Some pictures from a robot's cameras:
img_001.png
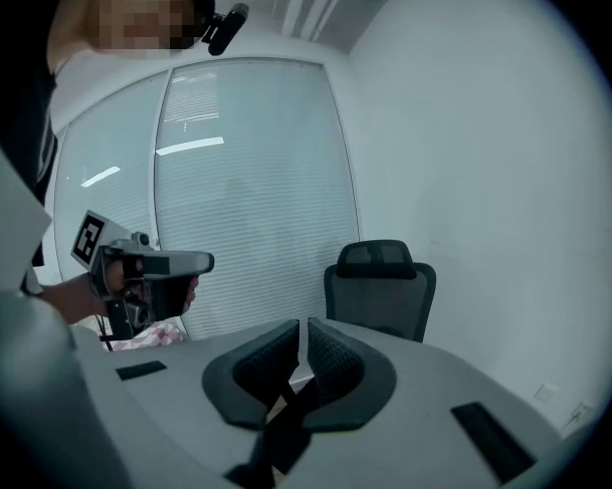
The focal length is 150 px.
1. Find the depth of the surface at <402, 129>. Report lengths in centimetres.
Approx. 67 cm.
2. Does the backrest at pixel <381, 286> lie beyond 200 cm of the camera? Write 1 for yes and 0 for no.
0
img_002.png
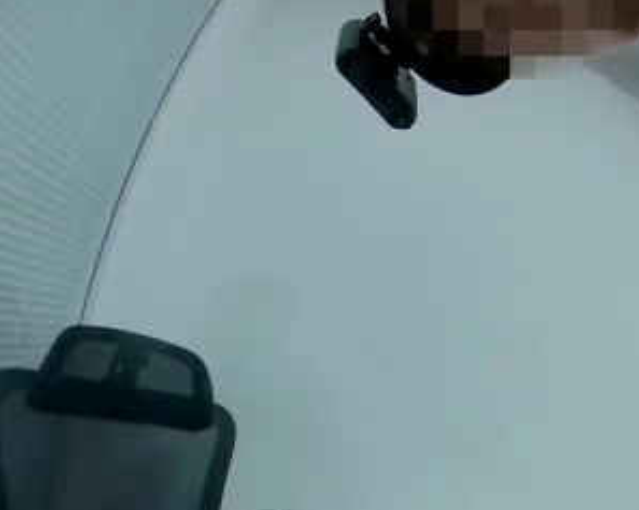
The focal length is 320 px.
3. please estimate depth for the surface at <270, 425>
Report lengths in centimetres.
Approx. 81 cm.
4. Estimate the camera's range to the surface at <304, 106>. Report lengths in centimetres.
Approx. 112 cm.
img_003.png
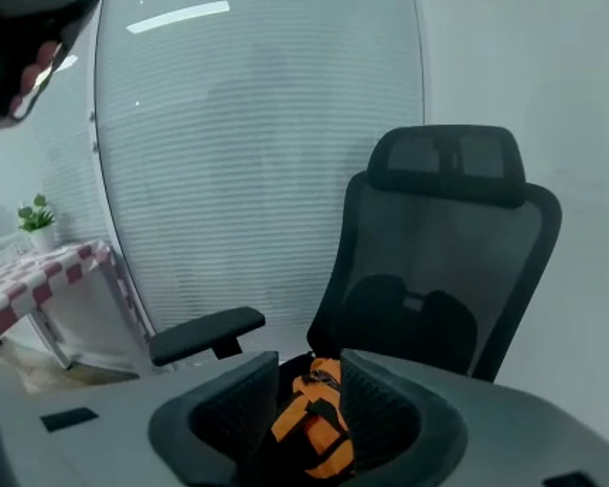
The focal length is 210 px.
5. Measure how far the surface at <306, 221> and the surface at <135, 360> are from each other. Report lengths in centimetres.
Approx. 110 cm.
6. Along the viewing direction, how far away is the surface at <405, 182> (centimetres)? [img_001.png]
Approx. 73 cm.
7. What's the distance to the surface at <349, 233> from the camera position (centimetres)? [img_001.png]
Approx. 93 cm.
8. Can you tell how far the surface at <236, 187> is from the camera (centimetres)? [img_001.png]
Approx. 70 cm.
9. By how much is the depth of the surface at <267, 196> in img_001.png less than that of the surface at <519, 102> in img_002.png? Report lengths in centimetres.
41 cm.
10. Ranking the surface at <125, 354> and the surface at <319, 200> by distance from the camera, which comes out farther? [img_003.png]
The surface at <125, 354>.
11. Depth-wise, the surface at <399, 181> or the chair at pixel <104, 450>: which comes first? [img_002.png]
The chair at pixel <104, 450>.
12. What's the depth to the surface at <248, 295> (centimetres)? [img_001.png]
Approx. 76 cm.
